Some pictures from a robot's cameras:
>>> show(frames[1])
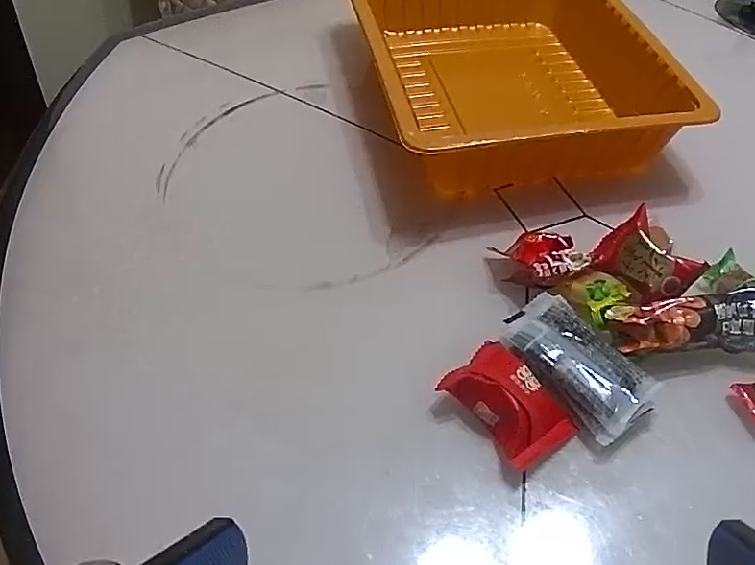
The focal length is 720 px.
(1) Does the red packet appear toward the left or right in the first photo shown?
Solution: Right
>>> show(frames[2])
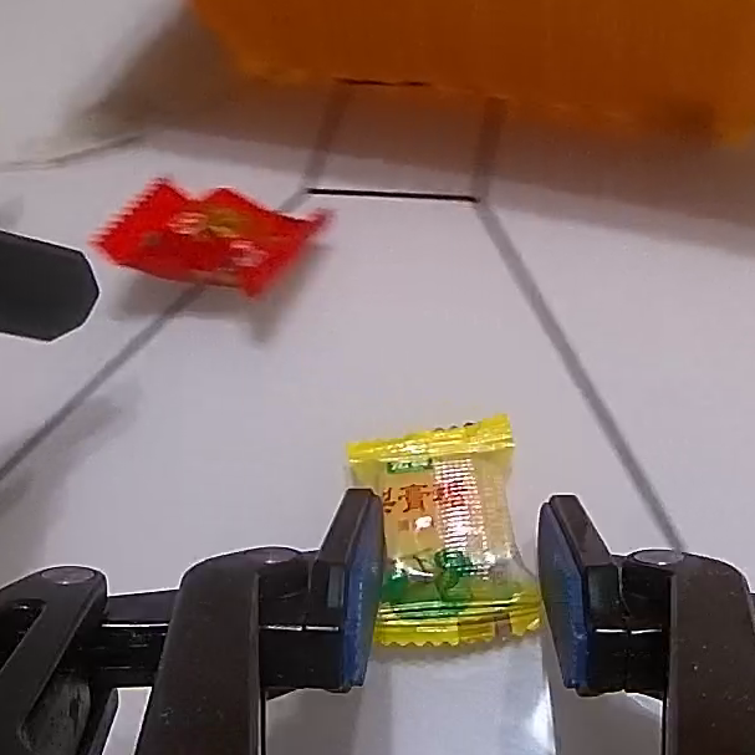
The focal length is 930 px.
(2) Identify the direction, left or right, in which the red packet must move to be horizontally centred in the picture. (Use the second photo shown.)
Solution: Right
